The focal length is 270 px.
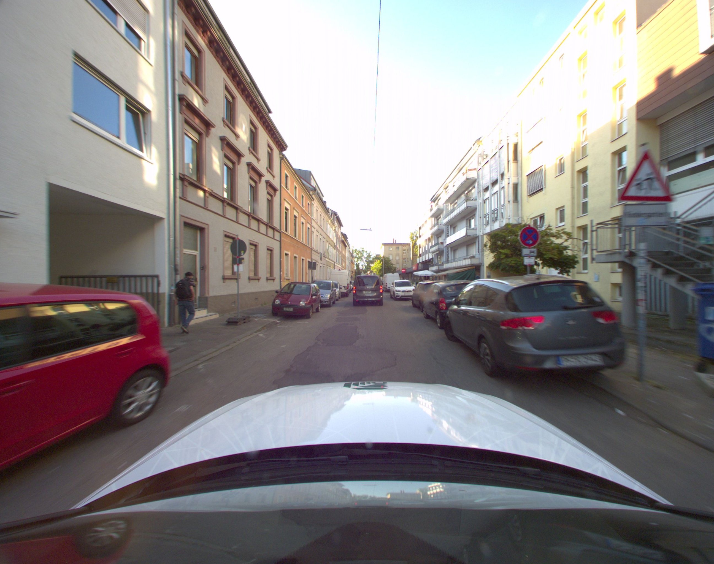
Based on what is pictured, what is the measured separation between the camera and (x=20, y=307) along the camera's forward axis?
6.89 feet

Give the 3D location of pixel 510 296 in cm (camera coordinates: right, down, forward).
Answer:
(212, 23, 381)

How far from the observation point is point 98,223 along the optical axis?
323 inches

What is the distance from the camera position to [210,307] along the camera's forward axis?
33.5ft

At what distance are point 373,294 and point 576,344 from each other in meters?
12.4

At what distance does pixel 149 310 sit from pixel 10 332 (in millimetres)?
1111

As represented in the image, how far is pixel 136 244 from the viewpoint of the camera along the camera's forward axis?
322 inches

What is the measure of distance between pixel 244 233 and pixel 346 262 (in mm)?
60719

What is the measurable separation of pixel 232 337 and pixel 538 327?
712 cm

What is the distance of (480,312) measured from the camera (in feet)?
15.1

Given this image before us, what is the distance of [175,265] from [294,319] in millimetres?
4479

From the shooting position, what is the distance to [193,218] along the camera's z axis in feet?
31.0

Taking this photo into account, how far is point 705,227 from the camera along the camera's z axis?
5.60 metres

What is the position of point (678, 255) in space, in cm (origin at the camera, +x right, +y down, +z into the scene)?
(844, -66, 713)

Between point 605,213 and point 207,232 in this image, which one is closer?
point 207,232

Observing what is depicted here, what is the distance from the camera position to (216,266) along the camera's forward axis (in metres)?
10.8

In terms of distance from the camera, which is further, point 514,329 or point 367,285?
point 367,285

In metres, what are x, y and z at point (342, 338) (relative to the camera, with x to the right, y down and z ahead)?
(-0.53, 1.54, 7.19)

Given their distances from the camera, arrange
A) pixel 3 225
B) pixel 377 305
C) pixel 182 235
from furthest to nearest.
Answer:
pixel 377 305 > pixel 182 235 > pixel 3 225

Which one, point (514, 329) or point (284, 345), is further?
point (284, 345)

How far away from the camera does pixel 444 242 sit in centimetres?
3353

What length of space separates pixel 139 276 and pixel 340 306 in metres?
10.5

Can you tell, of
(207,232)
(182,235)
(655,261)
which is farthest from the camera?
(207,232)
